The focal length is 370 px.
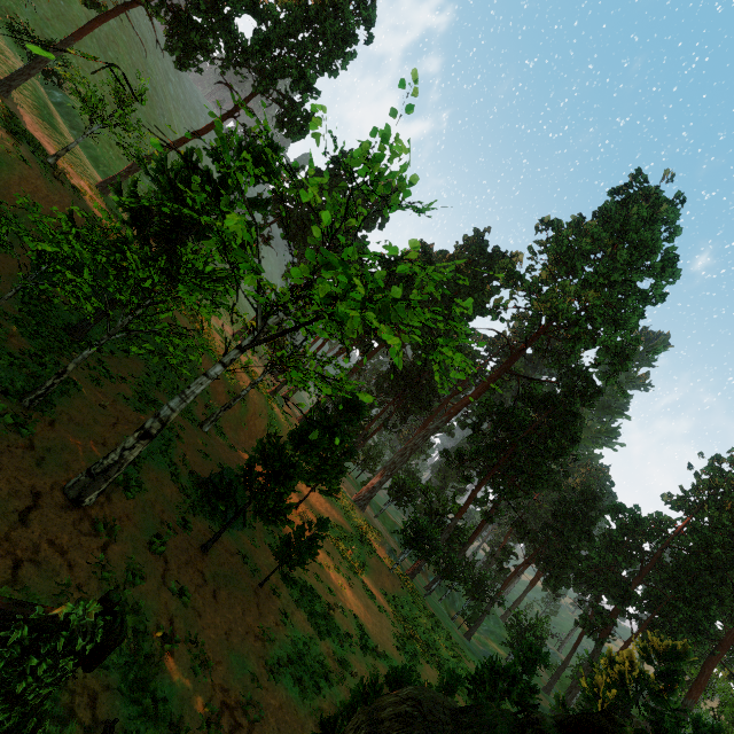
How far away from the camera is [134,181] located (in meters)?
16.8

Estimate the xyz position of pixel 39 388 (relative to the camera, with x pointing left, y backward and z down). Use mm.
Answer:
(10128, -11352, 656)

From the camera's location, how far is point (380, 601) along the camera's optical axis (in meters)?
25.5

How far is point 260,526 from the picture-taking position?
1952 centimetres

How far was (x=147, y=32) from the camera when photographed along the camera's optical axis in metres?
71.4

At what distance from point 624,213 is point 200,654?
5489 centimetres

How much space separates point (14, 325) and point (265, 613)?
14.8 meters

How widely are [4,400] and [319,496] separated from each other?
84.0 ft

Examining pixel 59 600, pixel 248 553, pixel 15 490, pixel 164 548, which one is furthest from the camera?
pixel 248 553

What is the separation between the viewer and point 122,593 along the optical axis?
921cm

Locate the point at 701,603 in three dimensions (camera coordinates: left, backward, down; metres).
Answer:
(-33.25, -36.50, 23.55)

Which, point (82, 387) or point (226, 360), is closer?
point (226, 360)

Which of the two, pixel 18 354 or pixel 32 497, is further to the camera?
pixel 18 354

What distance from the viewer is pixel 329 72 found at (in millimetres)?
34656

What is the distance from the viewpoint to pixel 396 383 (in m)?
50.4

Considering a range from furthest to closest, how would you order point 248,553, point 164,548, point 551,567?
1. point 551,567
2. point 248,553
3. point 164,548

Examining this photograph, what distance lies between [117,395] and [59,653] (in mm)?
16366

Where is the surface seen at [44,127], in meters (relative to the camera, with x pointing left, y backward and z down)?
(24.84, -28.23, -18.40)

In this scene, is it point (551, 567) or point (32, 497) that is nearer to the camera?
point (32, 497)

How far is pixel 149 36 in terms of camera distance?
72625 mm

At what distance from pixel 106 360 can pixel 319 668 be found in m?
17.3

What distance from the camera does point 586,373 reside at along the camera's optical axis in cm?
4262

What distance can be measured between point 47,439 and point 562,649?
291 ft
